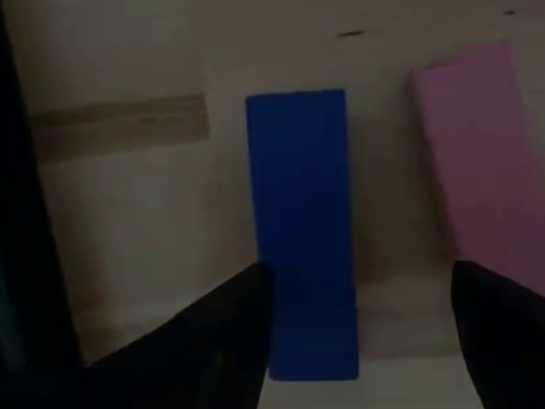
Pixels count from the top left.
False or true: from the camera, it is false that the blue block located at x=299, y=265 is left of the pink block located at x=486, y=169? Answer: false
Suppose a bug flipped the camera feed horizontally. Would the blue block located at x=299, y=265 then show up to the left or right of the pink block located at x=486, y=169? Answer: right
